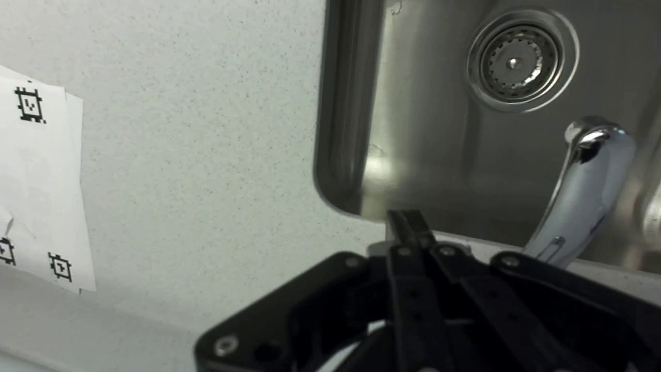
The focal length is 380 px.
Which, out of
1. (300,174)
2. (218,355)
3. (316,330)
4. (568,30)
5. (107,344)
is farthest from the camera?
(107,344)

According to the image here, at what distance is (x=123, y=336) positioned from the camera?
1.540 ft

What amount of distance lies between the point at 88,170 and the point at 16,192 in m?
0.136

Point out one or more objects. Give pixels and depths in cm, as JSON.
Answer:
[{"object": "spout", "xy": [583, 191], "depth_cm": 18.4}]

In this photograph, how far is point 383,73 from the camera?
0.477 m

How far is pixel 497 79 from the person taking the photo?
0.457 metres

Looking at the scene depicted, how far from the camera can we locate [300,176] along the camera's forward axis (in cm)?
38.2

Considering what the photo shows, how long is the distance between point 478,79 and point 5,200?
638 mm

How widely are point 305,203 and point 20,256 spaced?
0.451m

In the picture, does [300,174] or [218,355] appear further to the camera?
[300,174]

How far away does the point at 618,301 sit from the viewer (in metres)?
0.101

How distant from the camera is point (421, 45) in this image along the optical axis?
0.460 meters

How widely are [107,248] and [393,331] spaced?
19.98 inches

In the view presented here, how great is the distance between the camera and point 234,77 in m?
0.366

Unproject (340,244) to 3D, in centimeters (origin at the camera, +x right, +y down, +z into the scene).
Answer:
(0.8, 6.0, 39.5)

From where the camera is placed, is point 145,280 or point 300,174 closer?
point 300,174

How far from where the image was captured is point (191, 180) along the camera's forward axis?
1.374 feet

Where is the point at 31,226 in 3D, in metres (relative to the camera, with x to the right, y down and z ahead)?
(-0.409, 0.054, 0.516)
